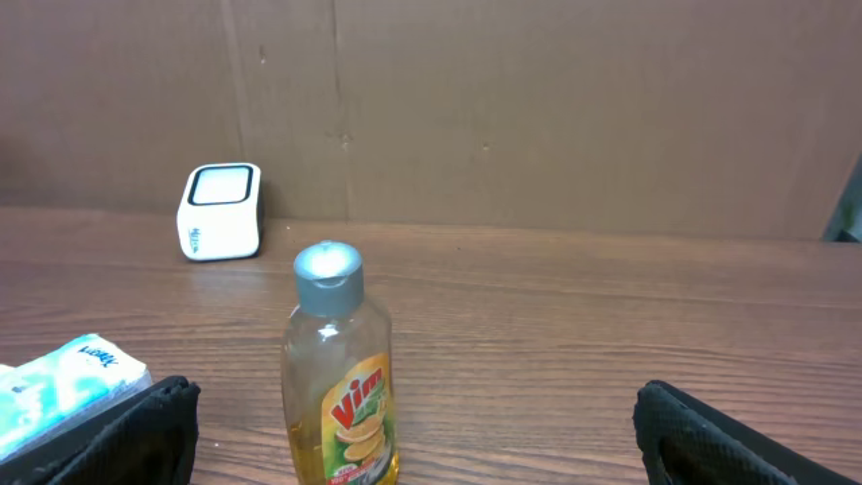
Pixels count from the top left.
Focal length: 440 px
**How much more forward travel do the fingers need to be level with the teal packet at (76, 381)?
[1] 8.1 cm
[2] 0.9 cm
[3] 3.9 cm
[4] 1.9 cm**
1

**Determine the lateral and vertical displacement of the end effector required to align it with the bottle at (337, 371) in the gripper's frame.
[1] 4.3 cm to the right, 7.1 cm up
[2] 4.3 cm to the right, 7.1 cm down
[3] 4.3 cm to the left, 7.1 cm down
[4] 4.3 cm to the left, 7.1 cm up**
3

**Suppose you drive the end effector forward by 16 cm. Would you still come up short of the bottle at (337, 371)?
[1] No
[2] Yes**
1

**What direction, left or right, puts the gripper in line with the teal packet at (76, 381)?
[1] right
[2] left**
2

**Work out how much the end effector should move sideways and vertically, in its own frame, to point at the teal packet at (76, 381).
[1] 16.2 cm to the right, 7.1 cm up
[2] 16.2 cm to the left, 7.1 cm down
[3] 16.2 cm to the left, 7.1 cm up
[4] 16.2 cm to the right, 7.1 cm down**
2

